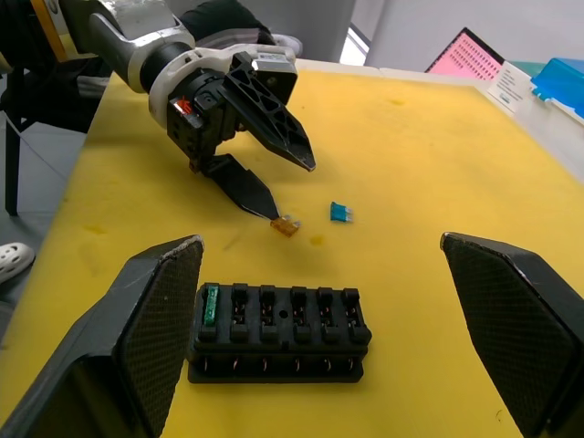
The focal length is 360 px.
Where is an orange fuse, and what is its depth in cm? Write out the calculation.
Location: (285, 225)
Edge pixels: (277, 219), (296, 231)
Span in pixels = √((296 - 277)² + (231 - 219)²) = 22 px
True span ≈ 1.7 cm
Depth = focal length × true span / span in pixels = 360 × 1.7 / 22 = 27.8 cm
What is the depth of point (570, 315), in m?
0.06
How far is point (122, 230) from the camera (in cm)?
24.6
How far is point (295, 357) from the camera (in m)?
0.18
